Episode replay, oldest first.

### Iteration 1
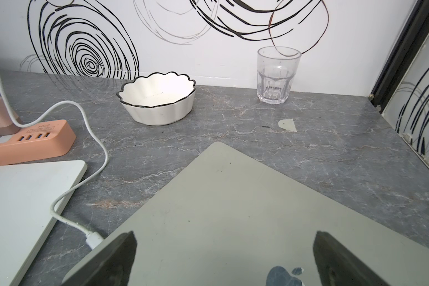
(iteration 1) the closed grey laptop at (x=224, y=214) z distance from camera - 19.6 centimetres

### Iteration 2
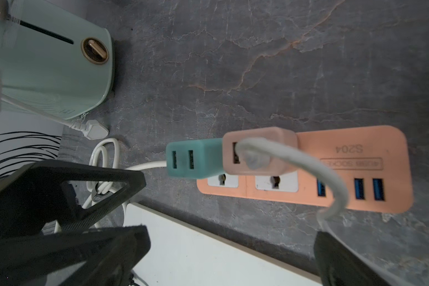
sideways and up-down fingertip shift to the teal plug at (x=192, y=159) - 2.4 centimetres left, 1.4 centimetres up

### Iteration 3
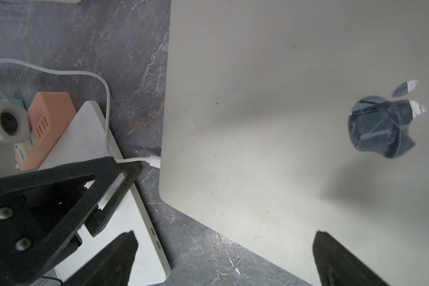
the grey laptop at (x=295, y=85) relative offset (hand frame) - 4.2 centimetres right, 6.2 centimetres up, 5.2 centimetres forward
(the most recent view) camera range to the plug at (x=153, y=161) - 18.3 centimetres
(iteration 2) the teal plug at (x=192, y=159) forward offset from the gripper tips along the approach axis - 4.9 centimetres
